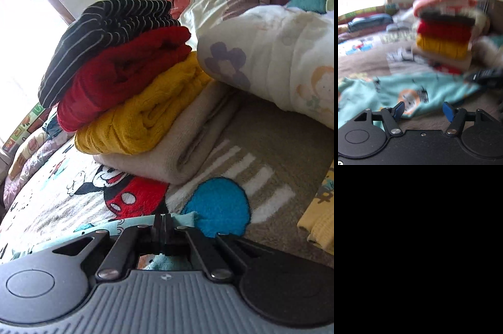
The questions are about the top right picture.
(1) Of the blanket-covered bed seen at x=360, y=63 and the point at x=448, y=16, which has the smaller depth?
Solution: It looks like the point at x=448, y=16 is nearer.
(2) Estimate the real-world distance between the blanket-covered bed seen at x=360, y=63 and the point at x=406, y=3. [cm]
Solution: 150.9 centimetres
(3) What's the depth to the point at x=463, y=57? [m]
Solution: Depth: 0.280 metres.
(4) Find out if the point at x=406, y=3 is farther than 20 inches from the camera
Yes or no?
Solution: Yes.
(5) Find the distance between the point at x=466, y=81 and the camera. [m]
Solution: 0.237 metres.
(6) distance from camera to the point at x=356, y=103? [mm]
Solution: The depth is 170 millimetres.
